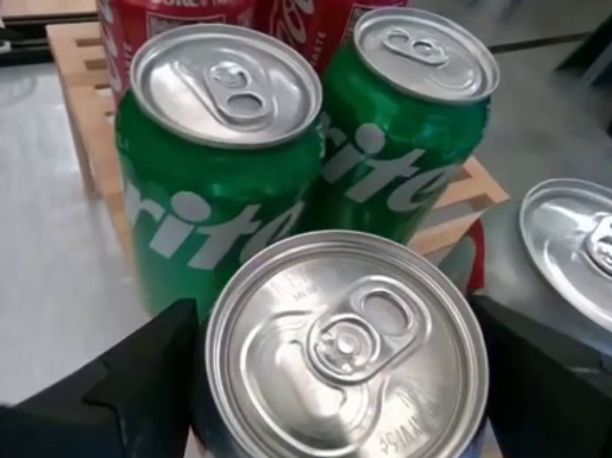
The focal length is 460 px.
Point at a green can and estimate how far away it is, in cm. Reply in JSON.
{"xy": [220, 145], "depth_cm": 11.6}
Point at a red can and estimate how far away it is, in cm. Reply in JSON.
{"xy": [313, 23], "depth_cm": 21.5}
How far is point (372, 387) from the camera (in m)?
0.08
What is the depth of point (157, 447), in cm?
7.8
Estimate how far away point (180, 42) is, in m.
0.13
